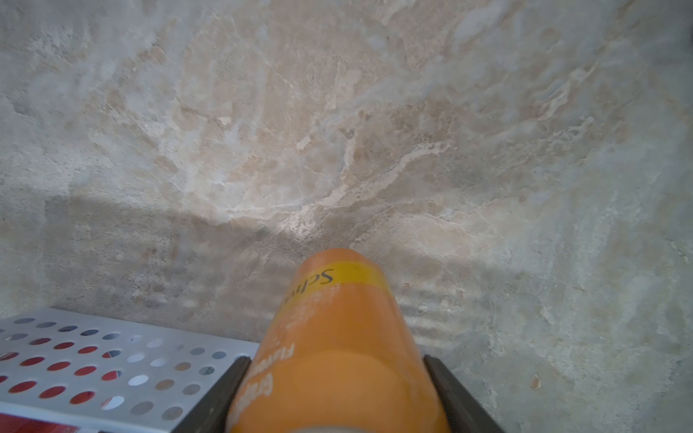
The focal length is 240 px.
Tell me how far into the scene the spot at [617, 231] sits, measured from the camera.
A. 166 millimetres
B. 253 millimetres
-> A
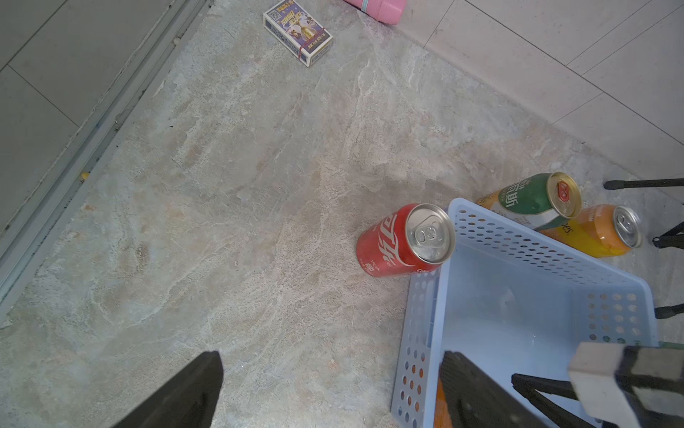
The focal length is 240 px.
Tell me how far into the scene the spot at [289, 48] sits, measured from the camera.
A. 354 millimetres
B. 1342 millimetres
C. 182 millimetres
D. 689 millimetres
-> A
